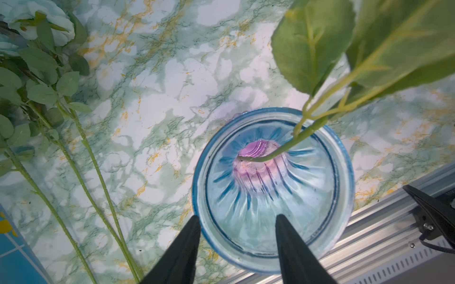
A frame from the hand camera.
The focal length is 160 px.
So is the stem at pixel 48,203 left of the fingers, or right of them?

Left.

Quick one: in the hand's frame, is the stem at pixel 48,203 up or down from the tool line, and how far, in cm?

16.0 cm down.

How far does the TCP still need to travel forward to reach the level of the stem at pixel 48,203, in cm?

15.1 cm.

